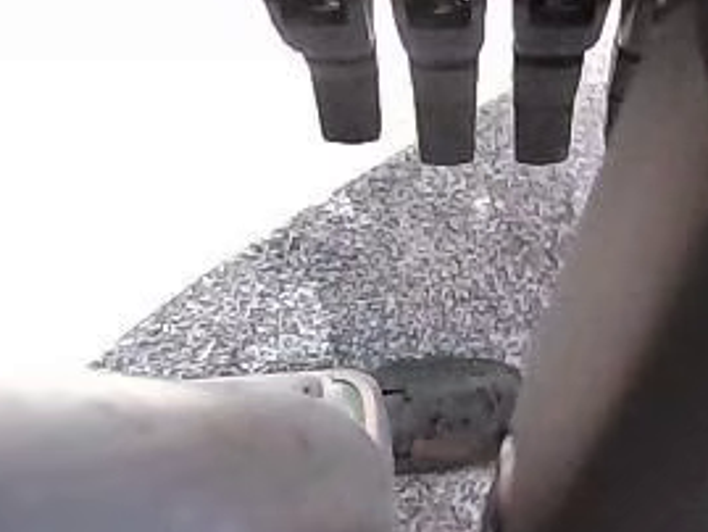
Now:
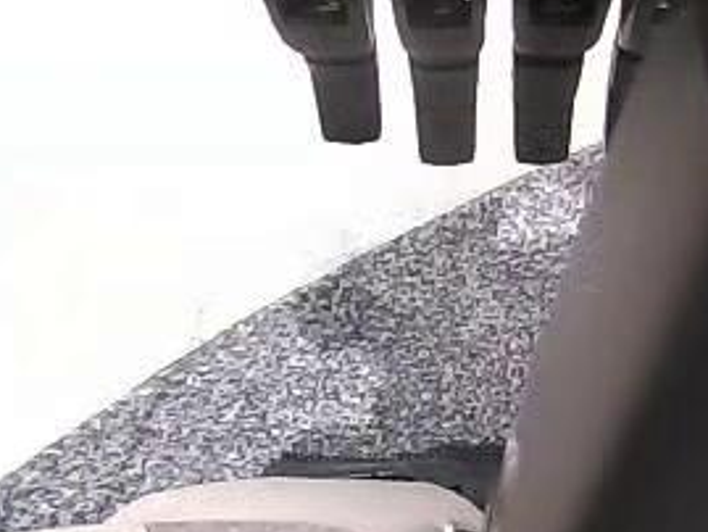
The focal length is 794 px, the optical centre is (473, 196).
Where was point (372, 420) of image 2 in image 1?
[328, 347]
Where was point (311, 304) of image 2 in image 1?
[266, 254]
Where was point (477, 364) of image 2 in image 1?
[415, 292]
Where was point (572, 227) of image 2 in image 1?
[487, 167]
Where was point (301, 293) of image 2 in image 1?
[257, 246]
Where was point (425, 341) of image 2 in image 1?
[369, 277]
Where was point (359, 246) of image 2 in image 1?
[302, 200]
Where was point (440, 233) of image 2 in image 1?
[373, 182]
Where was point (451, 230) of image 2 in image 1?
[382, 179]
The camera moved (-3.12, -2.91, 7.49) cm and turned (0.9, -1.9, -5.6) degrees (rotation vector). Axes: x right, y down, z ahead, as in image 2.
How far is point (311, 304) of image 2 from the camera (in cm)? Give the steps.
Match in image 1: (266, 254)
Lens distortion: small
Without the rotation = (266, 254) rotated by (-0.9, 1.9, 5.6) degrees = (288, 247)
Disparity in y = 247 - 304 = -57 px
Pixels from centre = 247 - 196 = 51 px
Depth = (focal length * move down - pixels from centre * move ahead) / disparity = (794 * (-2.91) - 51 * 7.49) / (-57) = (-2310.54 - 381.99) / (-57) = -2692.53 / (-57) = 47.2 cm
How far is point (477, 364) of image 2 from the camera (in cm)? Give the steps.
Match in image 1: (415, 292)
Lens distortion: small
Without the rotation = (415, 292) rotated by (-0.9, 1.9, 5.6) degrees = (432, 300)
Disparity in y = 300 - 364 = -64 px
Pixels from centre = 300 - 196 = 104 px
Depth = (focal length * move down - pixels from centre * move ahead) / disparity = (794 * (-2.91) - 104 * 7.49) / (-64) = (-2310.54 - 778.96) / (-64) = -3089.5 / (-64) = 48.3 cm
